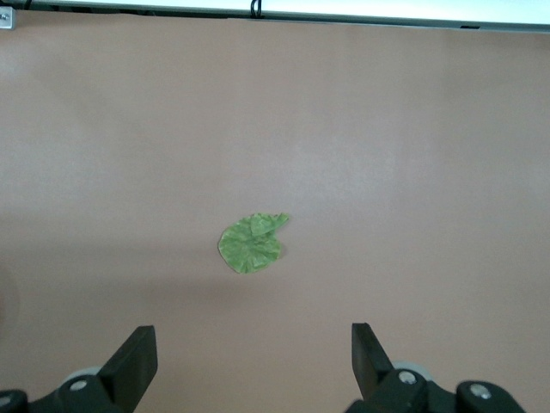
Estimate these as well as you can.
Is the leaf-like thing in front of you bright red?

No, the leaf-like thing is green.

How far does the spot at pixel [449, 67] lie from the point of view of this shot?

63.7cm

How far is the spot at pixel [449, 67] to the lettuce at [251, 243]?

51.2cm

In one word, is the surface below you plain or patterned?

Plain

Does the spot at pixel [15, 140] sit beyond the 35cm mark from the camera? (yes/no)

yes

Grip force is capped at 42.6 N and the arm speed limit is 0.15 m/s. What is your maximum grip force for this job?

My grip force is capped at 42.6 N.

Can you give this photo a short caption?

Small item between gripper fingers

